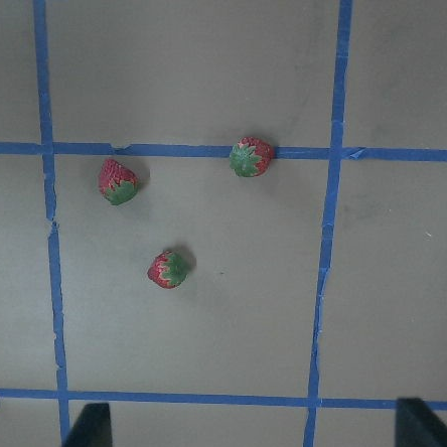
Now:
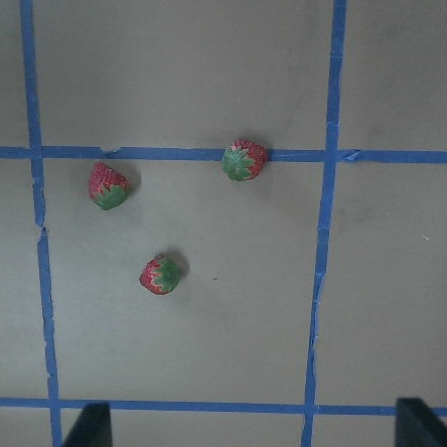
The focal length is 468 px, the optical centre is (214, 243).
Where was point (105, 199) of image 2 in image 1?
[115, 194]
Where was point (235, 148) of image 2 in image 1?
[242, 145]
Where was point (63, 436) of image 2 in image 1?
[69, 430]
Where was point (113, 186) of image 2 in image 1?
[123, 182]
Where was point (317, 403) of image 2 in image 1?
[320, 396]
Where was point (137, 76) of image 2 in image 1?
[147, 74]
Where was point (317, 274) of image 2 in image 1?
[321, 269]
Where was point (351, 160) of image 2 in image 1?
[356, 158]
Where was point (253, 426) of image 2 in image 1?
[257, 418]
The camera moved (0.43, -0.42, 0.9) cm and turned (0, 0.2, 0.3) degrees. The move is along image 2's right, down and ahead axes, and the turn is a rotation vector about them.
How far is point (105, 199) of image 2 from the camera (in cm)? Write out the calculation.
In image 1: (115, 194)
Lens distortion: small
Without the rotation = (115, 194) rotated by (0, -0.2, -0.3) degrees = (113, 194)
Disparity in x = 113 − 105 = 8 px, too small to triangulate
Depth by eye ≈ 36.4 cm
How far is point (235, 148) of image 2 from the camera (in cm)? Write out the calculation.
In image 1: (242, 145)
Lens distortion: small
Without the rotation = (242, 145) rotated by (0, -0.2, -0.3) degrees = (240, 145)
Disparity in x = 240 − 235 = 5 px, too small to triangulate
Depth by eye ≈ 35.7 cm
